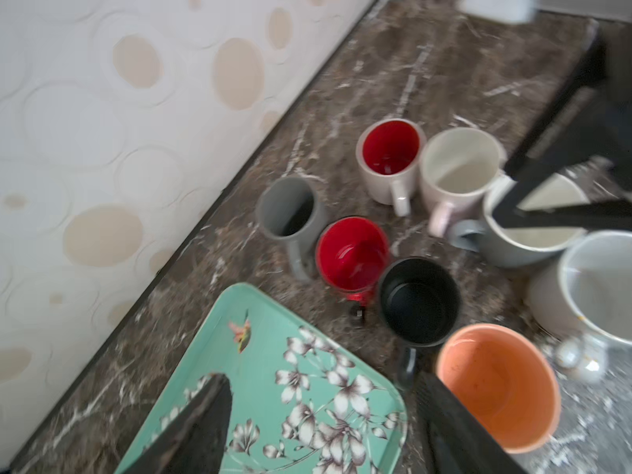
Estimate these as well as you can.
Operator: Which vertical edge of the picture, right or left, is furthest from the black mug located at column 418, row 292?
A: right
B: left
Robot: B
Operator: Scanning the picture left to right like English text, which would you reach first, the white mug located at column 618, row 293 or the black mug located at column 418, row 292?
A: the white mug
B: the black mug
Robot: B
